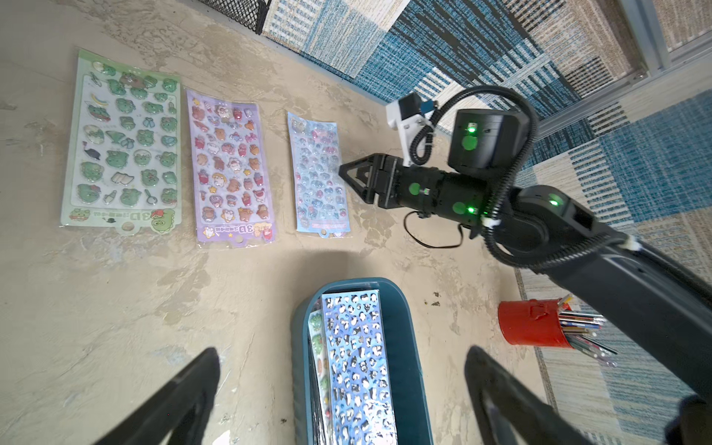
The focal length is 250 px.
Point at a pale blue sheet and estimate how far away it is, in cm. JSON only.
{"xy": [320, 177], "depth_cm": 40.4}
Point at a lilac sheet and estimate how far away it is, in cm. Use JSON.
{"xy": [231, 171], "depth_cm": 33.0}
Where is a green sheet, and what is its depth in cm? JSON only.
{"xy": [121, 142], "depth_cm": 27.2}
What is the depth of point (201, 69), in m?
0.350
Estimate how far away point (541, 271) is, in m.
0.249
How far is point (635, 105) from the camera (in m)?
0.572
